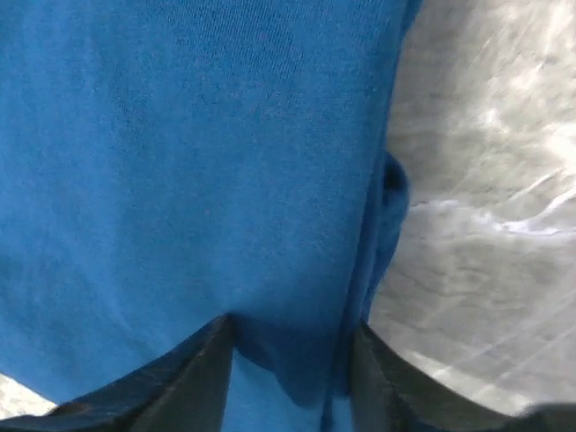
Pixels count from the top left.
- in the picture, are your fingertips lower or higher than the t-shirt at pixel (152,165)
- Lower
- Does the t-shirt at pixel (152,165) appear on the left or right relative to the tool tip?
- Left
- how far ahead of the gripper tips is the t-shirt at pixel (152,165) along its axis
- Around 3.0 centimeters
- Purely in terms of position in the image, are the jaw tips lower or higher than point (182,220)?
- Lower
